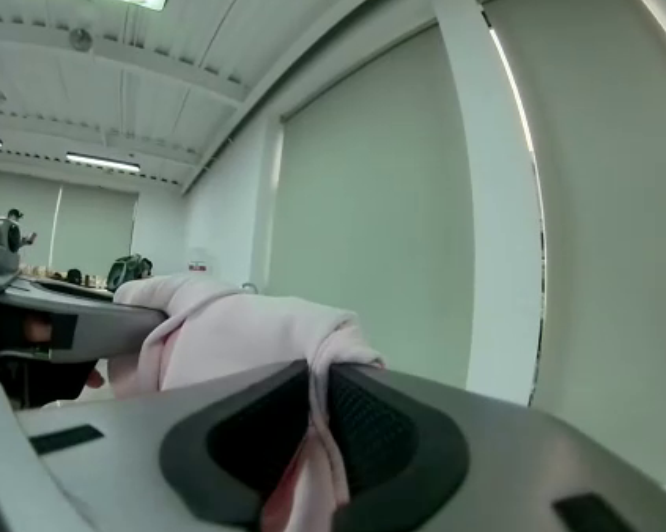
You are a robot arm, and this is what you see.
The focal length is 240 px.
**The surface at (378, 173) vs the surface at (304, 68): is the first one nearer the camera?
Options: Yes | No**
Yes

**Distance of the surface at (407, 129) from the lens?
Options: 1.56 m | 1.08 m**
1.08 m

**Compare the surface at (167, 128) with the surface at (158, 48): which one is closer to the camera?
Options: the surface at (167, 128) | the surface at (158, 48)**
the surface at (158, 48)

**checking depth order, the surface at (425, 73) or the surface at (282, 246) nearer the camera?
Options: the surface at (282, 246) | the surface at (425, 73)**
the surface at (425, 73)

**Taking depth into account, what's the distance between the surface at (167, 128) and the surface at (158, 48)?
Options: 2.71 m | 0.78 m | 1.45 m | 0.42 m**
1.45 m

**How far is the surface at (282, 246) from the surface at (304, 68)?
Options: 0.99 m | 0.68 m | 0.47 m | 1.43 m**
1.43 m

